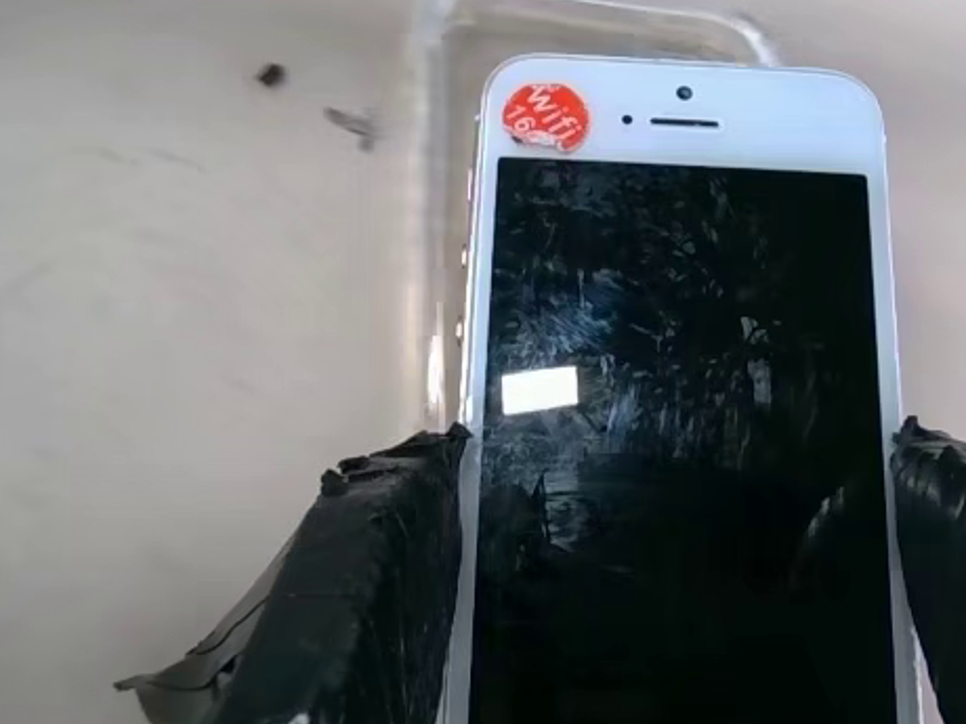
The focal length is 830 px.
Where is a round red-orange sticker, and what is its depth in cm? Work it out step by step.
Pixel: (542, 114)
Edges: (507, 103), (588, 125)
Span in pixels = sqrt((588 - 507)^2 + (125 - 103)^2) = 84 px
Physical span ≈ 1.1 cm
Depth = focal length * physical span / span in pixels = 830 * 1.1 / 84 = 10.9 cm
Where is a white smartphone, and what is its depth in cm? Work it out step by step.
Pixel: (681, 676)
Edges: (463, 481), (887, 481)
Span in pixels = 887 - 463 = 424 px
Physical span ≈ 5.0 cm
Depth = focal length * physical span / span in pixels = 830 * 5.0 / 424 = 9.8 cm
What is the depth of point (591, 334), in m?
0.101
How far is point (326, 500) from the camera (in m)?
0.076
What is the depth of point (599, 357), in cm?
10.0
